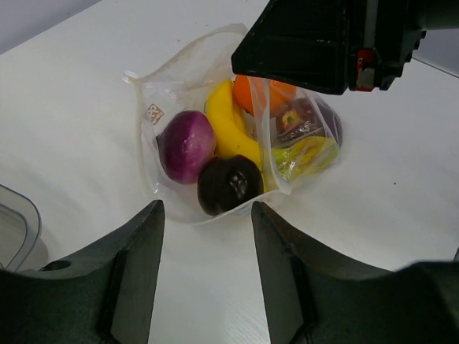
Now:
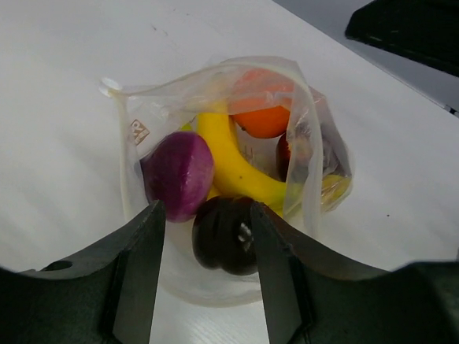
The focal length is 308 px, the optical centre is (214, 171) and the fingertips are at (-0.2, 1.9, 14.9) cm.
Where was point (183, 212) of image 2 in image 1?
[188, 175]
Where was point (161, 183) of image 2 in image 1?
[170, 154]
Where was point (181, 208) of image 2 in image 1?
[186, 172]
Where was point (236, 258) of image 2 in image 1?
[231, 201]
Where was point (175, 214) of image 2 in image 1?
[182, 178]
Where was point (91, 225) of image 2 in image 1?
[126, 196]
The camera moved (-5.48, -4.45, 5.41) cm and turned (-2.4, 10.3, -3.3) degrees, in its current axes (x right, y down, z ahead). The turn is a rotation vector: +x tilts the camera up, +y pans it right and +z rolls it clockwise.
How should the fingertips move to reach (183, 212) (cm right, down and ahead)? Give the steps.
In image 1: (188, 175)
Lens distortion: small
Corrected for the turn = (188, 175) rotated by (2.4, -10.3, 3.3) degrees = (131, 159)
Parallax in y = 159 - 212 = -53 px
Pixels from centre = 159 - 171 = -12 px
Depth = (focal length · move down - pixels from centre · move ahead) / parallax = (308 · (-4.45) - (-12) · 5.41) / (-53) = (-1370.6 - (-64.92)) / (-53) = -1305.68 / (-53) = 24.6 cm
Right of the camera = (x - centre x) · depth / focal length = (183 - 214) · 24.6 / 308 = -2.5 cm
Down from the camera = (y - centre y) · depth / focal length = (212 - 171) · 24.6 / 308 = 3.3 cm
Offset = (right, down, depth) - fingertips = (-2.5, 3.3, 24.6) - (-0.2, 1.9, 14.9) = (-2.3, 1.4, 9.7) cm
Between the fingers? no
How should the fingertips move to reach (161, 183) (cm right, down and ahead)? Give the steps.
In image 1: (170, 154)
Lens distortion: small
Corrected for the turn = (170, 154) rotated by (2.4, -10.3, 3.3) degrees = (113, 136)
Parallax in x = 113 - 161 = -48 px
Pixels from centre = 113 - 214 = -101 px
Depth = (focal length · move right - pixels from centre · move ahead) / parallax = (308 · (-5.48) - (-101) · 5.41) / (-48) = (-1687.84 - (-546.41)) / (-48) = -1141.43 / (-48) = 23.8 cm
Right of the camera = (x - centre x) · depth / focal length = (161 - 214) · 23.8 / 308 = -4.1 cm
Down from the camera = (y - centre y) · depth / focal length = (183 - 171) · 23.8 / 308 = 0.9 cm
Offset = (right, down, depth) - fingertips = (-4.1, 0.9, 23.8) - (-0.2, 1.9, 14.9) = (-3.9, -1.0, 8.9) cm
Between the fingers? no
